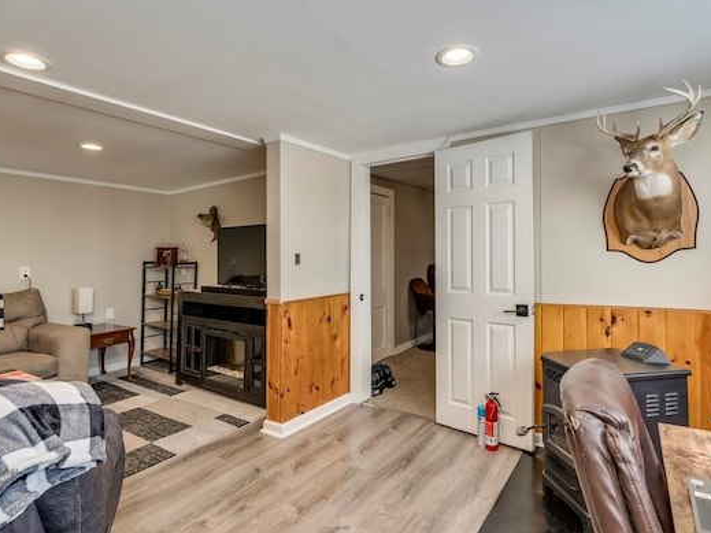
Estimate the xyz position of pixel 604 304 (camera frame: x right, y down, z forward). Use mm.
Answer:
(1547, 236, 2404)

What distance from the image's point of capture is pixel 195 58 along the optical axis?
1838mm

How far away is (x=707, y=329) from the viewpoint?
83.1 inches

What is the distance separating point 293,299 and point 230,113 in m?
1.36

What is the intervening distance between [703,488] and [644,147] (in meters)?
1.67

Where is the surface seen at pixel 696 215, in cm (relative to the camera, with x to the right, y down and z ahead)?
(189, -28, 210)

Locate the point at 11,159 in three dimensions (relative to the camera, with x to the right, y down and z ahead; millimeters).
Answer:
(-3052, -958, 3744)

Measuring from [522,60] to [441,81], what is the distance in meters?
0.41

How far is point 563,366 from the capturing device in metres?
2.02

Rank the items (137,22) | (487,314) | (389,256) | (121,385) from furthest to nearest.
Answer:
(389,256) > (121,385) > (487,314) > (137,22)

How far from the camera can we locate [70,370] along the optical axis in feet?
12.0

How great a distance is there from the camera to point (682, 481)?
36.9 inches

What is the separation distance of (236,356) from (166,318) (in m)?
1.58

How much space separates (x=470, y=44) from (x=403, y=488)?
2.29 metres

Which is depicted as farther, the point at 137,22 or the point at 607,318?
the point at 607,318

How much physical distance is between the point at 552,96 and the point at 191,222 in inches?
170

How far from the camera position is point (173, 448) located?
9.24 feet

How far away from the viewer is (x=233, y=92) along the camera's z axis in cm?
221

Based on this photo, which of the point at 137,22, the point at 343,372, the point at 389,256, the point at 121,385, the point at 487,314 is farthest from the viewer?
the point at 389,256

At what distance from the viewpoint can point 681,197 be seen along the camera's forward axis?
2.10m

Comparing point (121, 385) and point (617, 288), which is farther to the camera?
point (121, 385)

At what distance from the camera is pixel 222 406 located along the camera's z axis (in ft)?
11.8
